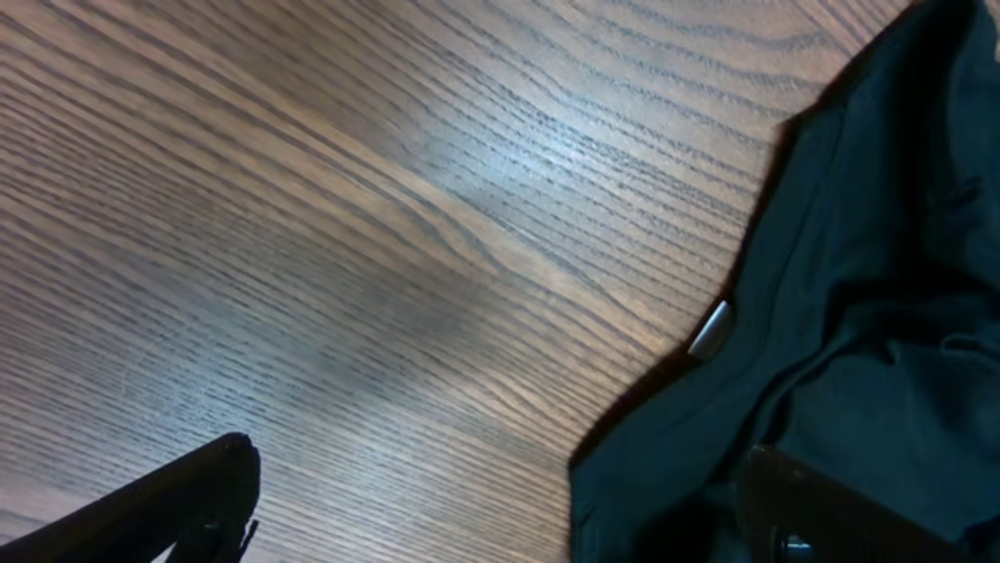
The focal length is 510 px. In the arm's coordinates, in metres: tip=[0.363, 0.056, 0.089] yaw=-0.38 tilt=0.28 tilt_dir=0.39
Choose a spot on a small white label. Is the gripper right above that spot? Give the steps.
Small white label: at (711, 327)
Going straight down, the gripper lands at: (447, 305)
Offset right in the image ≈ 0.108 m
Offset up in the image ≈ -0.015 m
Image right, in the arm's axes = (cos(yaw), sin(yaw)) = (cos(-0.38), sin(-0.38)) = (0.929, -0.371)
Image up, in the arm's axes = (-sin(yaw), cos(yaw)) = (0.371, 0.929)
Move = offset right × image right + offset up × image up = 0.108 × (0.929, -0.371) + (-0.015) × (0.371, 0.929) = (0.095, -0.054) m
Target = tip + move = (0.363, 0.056) + (0.095, -0.054) = (0.458, 0.002) m
Length of the move = √(0.095² + (-0.054)²) = 0.109 m
Lined up (within 0.02 m)? 0.109 ≥ 0.02, so no
